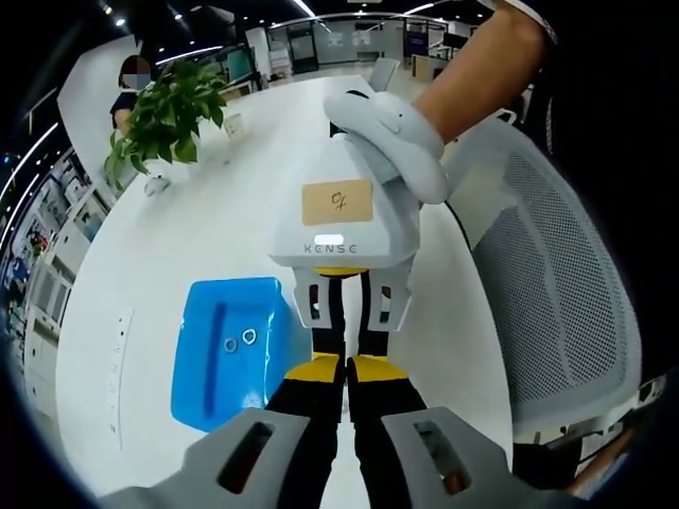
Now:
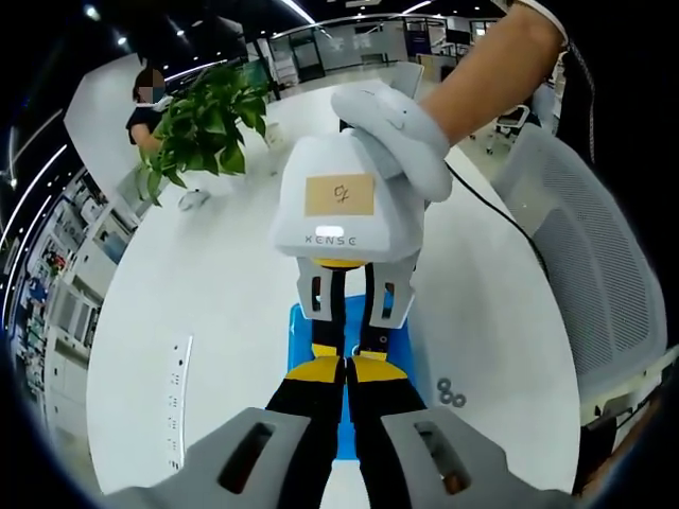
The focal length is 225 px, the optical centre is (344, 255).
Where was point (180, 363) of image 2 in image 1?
[122, 333]
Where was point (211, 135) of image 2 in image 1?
[166, 126]
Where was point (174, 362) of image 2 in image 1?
[117, 332]
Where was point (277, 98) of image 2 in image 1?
[259, 88]
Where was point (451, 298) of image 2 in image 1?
[352, 292]
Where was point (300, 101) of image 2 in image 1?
[278, 92]
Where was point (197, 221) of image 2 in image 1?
[159, 206]
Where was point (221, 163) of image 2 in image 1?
[175, 153]
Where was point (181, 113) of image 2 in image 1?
[148, 105]
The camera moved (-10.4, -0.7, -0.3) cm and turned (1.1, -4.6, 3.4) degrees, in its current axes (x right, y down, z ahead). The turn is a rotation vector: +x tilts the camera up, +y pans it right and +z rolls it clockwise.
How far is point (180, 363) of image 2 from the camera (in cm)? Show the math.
Match in image 1: (122, 333)
Lens distortion: too large to triangulate
Depth ≈ 26.8 cm
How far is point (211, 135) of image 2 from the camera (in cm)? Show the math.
Match in image 1: (166, 126)
Lens distortion: too large to triangulate
Depth ≈ 37.1 cm
